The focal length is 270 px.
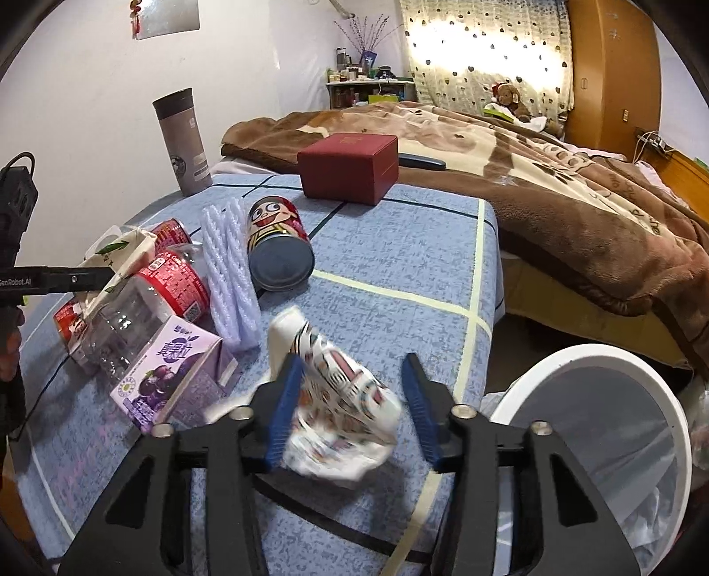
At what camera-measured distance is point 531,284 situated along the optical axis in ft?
1.47

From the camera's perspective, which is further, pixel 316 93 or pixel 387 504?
pixel 316 93

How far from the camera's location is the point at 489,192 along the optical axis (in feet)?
1.45

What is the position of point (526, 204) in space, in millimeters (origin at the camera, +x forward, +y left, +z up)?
(410, -332, 168)

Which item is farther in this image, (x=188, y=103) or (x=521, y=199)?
(x=521, y=199)

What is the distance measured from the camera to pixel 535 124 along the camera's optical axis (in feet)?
4.72

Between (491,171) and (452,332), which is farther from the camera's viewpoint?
(491,171)

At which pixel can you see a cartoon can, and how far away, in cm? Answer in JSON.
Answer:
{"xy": [277, 239], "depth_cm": 18.8}

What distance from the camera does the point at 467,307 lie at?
0.602 feet

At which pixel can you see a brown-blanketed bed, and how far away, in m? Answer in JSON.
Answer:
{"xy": [554, 177], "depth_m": 0.537}

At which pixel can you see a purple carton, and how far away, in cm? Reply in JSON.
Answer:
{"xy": [173, 372], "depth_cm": 11.8}

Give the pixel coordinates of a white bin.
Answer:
(594, 352)

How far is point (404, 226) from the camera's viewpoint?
0.881 ft

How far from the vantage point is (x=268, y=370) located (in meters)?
0.16

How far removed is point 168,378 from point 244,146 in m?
0.71

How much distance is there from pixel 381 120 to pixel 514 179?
0.56 m

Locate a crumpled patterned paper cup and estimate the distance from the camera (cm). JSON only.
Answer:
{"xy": [341, 399], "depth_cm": 11.0}

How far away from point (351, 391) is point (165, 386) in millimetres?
95

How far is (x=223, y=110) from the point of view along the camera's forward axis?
3.767ft

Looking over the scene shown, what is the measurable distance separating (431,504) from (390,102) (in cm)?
177.9

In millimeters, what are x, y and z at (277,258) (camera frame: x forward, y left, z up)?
(197, 52, 27)

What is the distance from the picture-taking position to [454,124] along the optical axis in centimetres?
99.5
